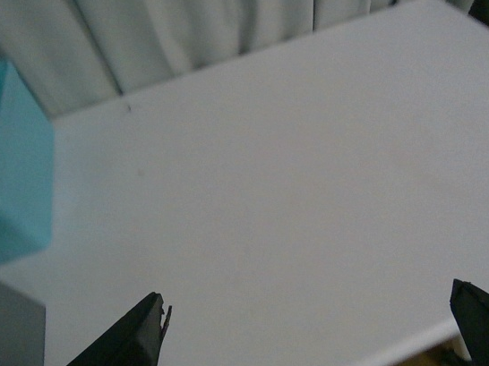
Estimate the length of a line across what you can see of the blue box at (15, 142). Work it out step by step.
Physical size ≈ 22.3 cm
Edge pixels: (15, 70), (15, 258)
Size in the image = 258 - 70 = 188 px
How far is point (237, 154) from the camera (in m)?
0.444
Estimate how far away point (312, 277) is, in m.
0.340
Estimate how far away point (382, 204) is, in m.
0.379
